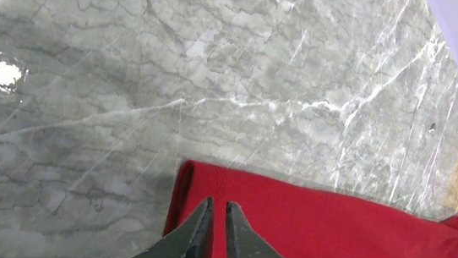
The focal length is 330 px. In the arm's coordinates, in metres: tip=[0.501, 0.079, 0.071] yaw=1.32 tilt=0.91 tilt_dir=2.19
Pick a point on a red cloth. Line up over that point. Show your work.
Red cloth: at (321, 230)
Where the gripper would land: (161, 181)
Gap right in the picture ≈ 0.152 m
Gap up in the picture ≈ -0.069 m
Picture right, in the arm's axes = (cos(yaw), sin(yaw)) = (cos(1.32), sin(1.32)) = (0.248, 0.969)
Picture up, in the arm's axes = (-sin(yaw), cos(yaw)) = (-0.969, 0.248)
Move = gap right × picture right + gap up × picture up = 0.152 × (0.248, 0.969) + (-0.069) × (-0.969, 0.248) = (0.105, 0.130) m
Goal = tip + move = (0.501, 0.079) + (0.105, 0.130) = (0.606, 0.209) m
Length of the move = √(0.105² + 0.130²) = 0.167 m
Lined up before the move (within 0.02 m)? 0.167 ≥ 0.02, so no
